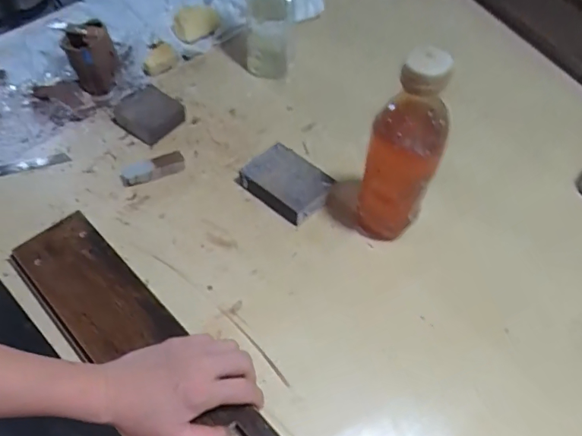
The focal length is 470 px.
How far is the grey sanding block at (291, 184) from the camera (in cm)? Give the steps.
Edges: (252, 158), (321, 208)
Real size ~ 10.3 cm
Size in pixels = sqrt((321 - 252)**2 + (208 - 158)**2) = 85 px
Depth = focal length * real size / size in pixels = 470 * 10.3 / 85 = 57.0 cm
